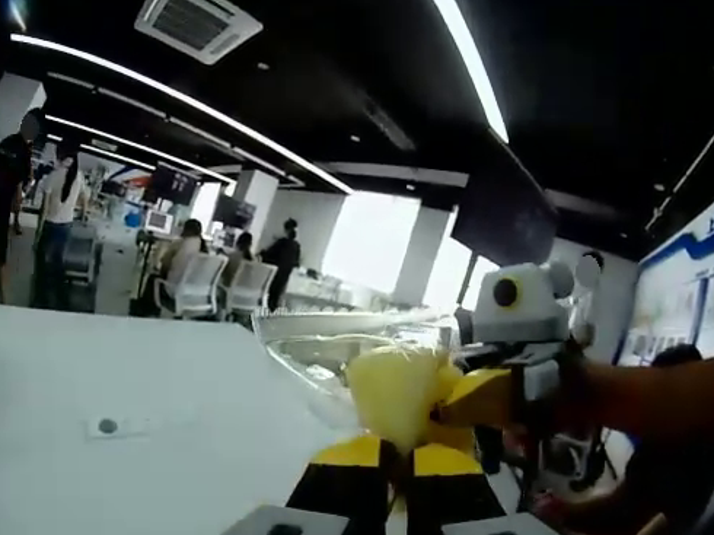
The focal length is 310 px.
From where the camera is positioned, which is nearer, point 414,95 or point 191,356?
point 191,356

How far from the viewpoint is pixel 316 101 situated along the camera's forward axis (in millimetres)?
2826

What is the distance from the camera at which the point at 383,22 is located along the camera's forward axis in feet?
5.16

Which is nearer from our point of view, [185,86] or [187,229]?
[187,229]

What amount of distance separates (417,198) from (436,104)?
1.85 m

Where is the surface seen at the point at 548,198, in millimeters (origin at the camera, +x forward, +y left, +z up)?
(924, -670, 257)

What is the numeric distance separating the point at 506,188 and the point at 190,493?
975 millimetres

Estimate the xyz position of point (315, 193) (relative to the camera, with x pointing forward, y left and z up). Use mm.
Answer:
(4886, 689, 1201)

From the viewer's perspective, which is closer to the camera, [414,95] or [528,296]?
[528,296]

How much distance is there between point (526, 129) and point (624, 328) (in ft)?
7.32

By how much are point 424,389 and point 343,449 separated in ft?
0.13

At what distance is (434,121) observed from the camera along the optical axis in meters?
2.60

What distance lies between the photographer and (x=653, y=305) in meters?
1.70

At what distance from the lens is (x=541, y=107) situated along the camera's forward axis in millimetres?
1742

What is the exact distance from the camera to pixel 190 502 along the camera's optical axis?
0.28 metres

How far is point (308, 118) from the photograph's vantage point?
3.24 m

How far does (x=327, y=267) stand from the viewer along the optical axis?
4586mm
